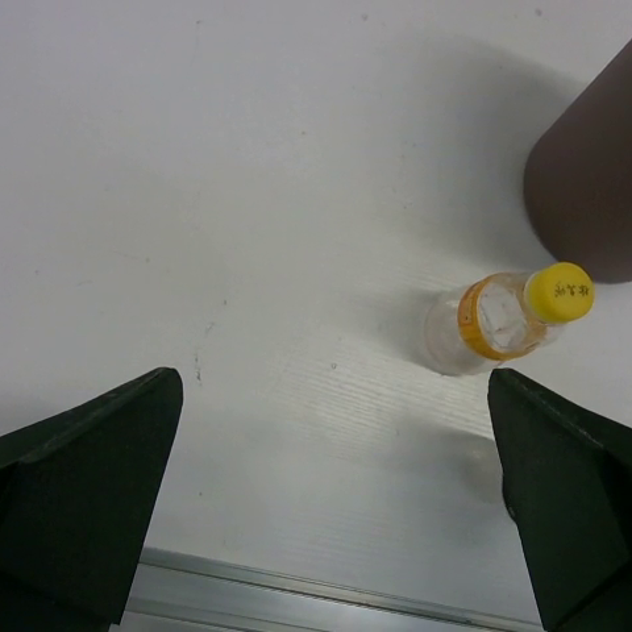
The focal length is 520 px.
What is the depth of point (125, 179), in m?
0.372
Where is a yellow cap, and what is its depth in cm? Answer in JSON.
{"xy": [558, 292], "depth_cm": 27.2}
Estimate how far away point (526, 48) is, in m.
0.489
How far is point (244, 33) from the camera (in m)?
0.420
